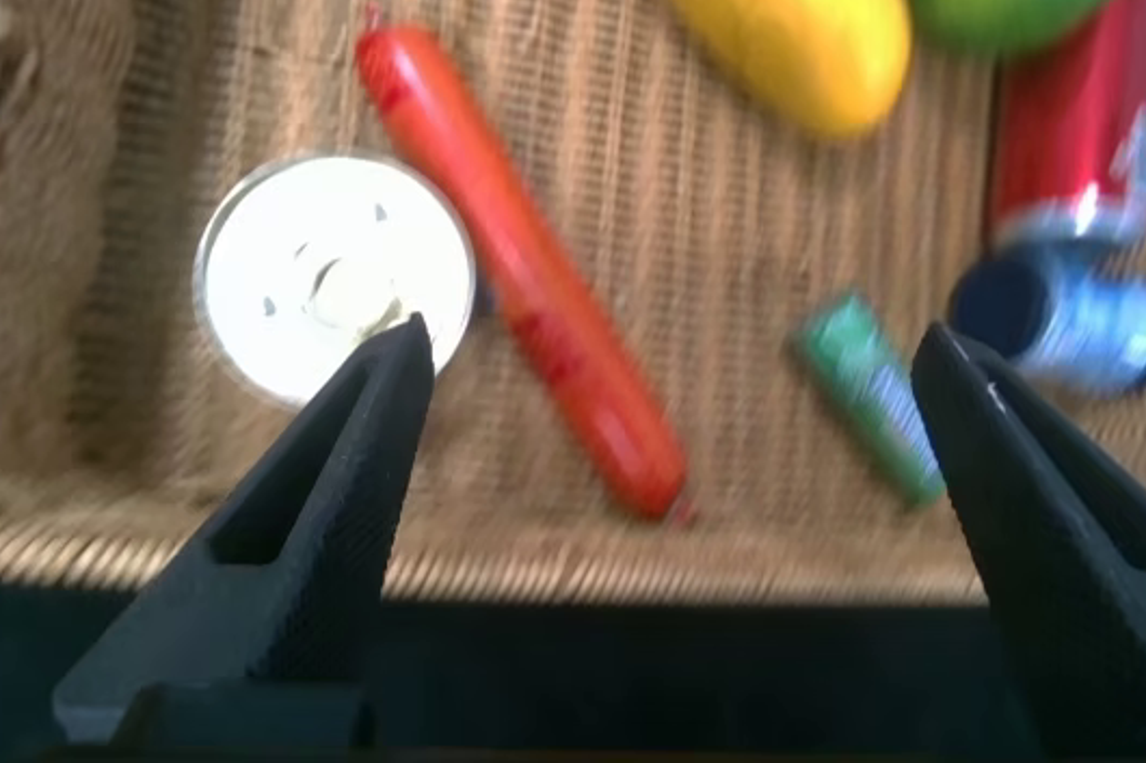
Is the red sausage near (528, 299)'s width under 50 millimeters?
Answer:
Yes
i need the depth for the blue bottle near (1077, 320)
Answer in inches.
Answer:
About 10 inches
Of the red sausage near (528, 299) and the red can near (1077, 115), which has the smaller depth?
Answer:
The red sausage
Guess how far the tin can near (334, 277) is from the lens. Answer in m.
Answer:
About 0.18 meters
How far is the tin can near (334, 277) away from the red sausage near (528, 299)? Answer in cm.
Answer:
About 6 centimeters
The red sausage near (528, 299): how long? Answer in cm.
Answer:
About 17 centimeters
